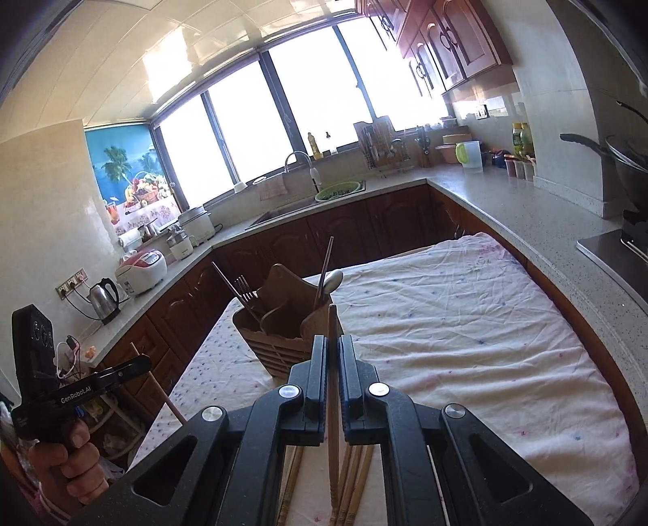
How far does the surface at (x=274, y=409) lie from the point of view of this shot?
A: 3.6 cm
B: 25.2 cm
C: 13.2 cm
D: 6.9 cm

D: 6.9 cm

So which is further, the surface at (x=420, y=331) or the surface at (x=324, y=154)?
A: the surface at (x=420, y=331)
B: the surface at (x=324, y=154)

B: the surface at (x=324, y=154)

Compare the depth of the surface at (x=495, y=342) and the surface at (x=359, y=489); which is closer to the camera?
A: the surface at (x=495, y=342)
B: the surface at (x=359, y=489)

B: the surface at (x=359, y=489)

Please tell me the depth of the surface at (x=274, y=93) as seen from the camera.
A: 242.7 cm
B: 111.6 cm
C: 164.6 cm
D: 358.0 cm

C: 164.6 cm

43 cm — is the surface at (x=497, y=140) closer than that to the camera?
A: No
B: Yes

A: No

